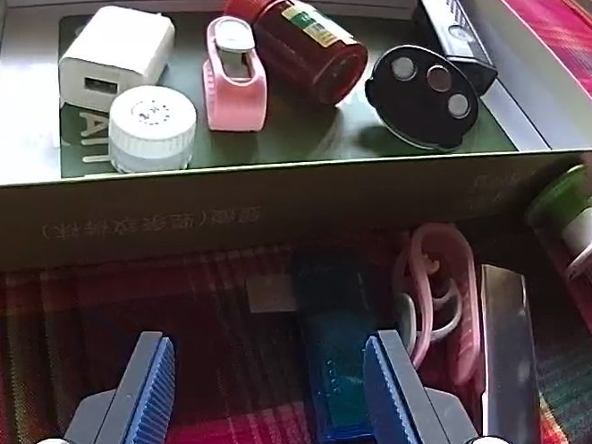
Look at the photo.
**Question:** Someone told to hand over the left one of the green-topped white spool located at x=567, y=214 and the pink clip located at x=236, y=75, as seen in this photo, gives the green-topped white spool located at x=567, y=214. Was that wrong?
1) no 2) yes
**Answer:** 2

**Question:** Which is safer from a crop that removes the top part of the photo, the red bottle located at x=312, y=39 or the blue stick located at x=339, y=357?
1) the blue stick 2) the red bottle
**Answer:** 1

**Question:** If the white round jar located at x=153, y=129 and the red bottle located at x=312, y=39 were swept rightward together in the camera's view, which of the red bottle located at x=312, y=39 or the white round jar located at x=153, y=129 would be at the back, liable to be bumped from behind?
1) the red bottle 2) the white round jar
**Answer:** 2

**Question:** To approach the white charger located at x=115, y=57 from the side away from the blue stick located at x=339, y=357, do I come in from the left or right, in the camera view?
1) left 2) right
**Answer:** 1

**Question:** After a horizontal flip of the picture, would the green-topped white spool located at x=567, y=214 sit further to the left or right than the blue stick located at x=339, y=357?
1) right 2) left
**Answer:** 2

